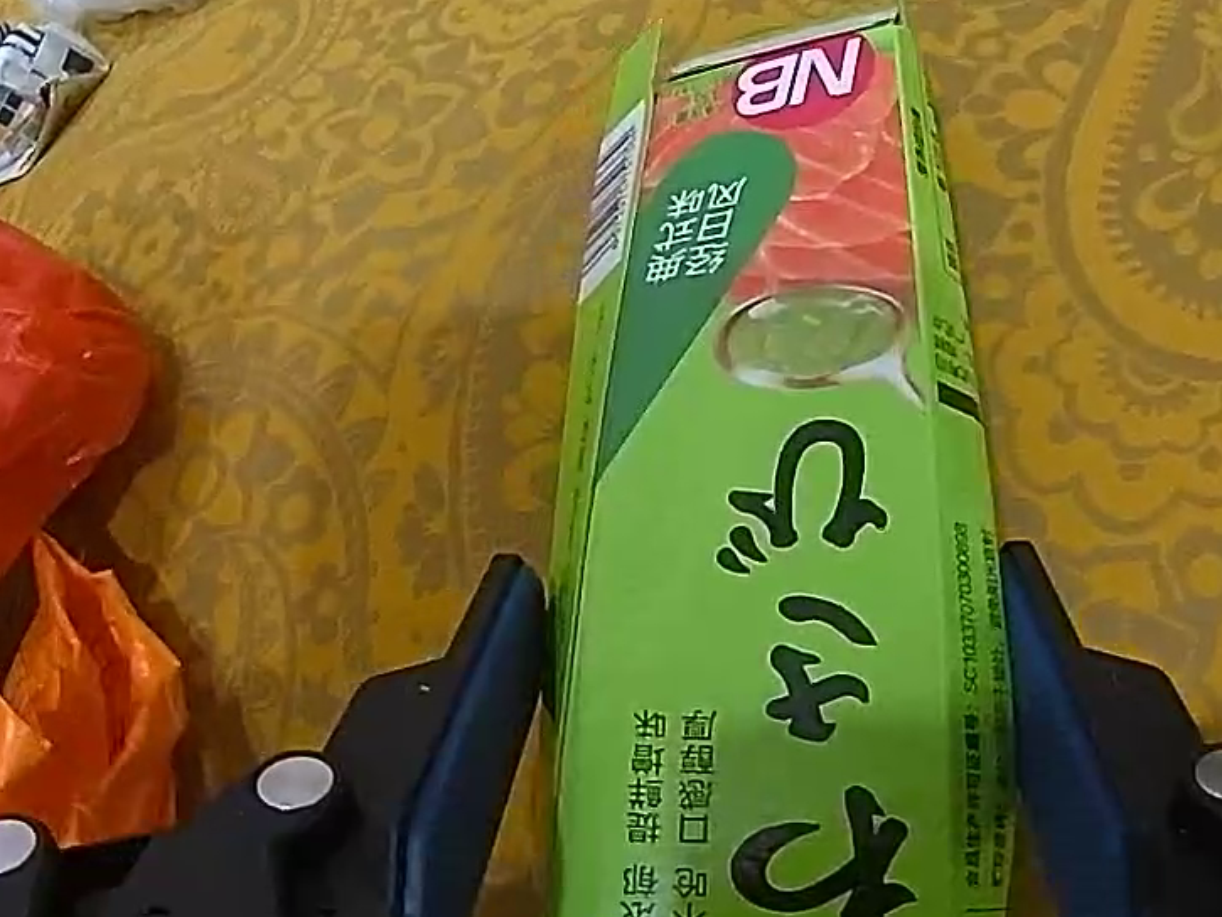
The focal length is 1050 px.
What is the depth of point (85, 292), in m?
0.152
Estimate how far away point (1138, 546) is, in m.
0.127
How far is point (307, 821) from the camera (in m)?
0.070
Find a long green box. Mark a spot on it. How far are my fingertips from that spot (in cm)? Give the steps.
Where the fingertips would meet: at (775, 609), depth ≈ 12.9 cm
Long green box: at (781, 713), depth ≈ 9.9 cm
Forward = object depth - fingertip depth = 9.9 - 12.9 = -3.0 cm
Right of the fingertips ≈ 0.0 cm
Down from the fingertips ≈ 0.3 cm
Straight-line distance = √(forward² + right² + down²) = √((-3.0)² + 0.0² + 0.3²) = 3.0 cm
